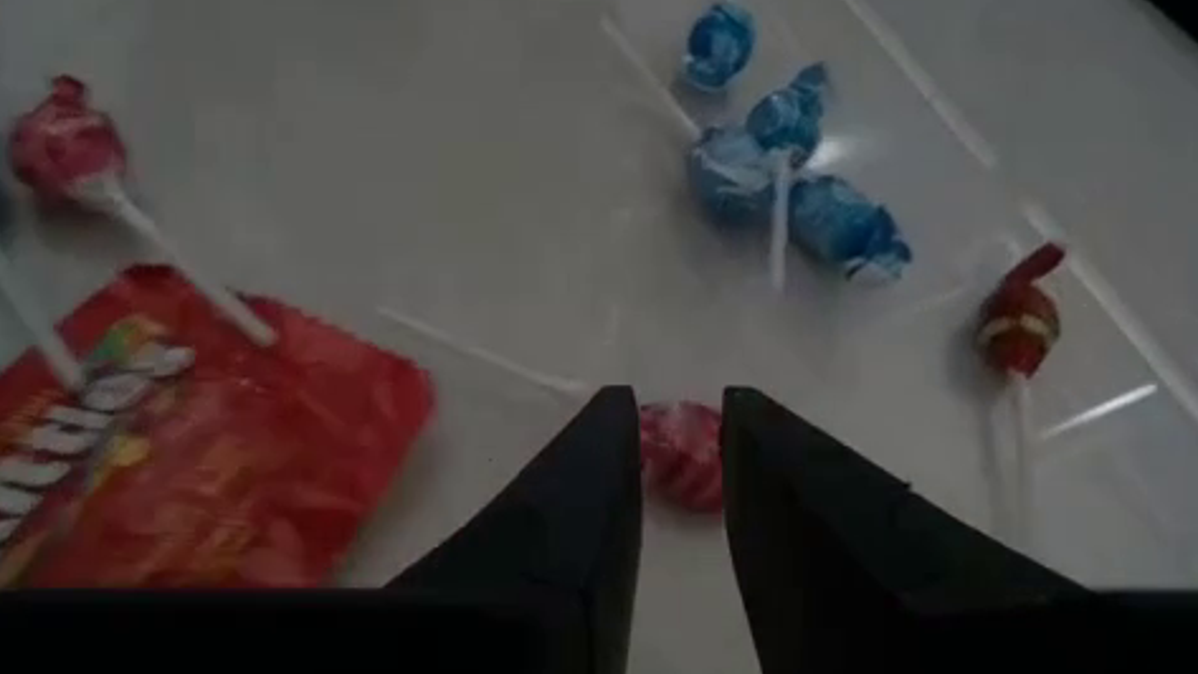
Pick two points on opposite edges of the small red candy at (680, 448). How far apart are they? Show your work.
Physical size: about 2.0 cm
Edges: (680, 401), (680, 508)
Size in the image = 508 - 401 = 107 px
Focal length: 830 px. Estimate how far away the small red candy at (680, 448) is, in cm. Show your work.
Depth = focal length * physical size / size in the image = 830 * 2.0 / 107 = 15.5 cm
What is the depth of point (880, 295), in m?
0.215
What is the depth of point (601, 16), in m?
0.260
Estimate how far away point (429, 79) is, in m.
0.223
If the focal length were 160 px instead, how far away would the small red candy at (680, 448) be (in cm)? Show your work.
Depth = focal length * physical size / size in the image = 160 * 2.0 / 107 = 3.0 cm
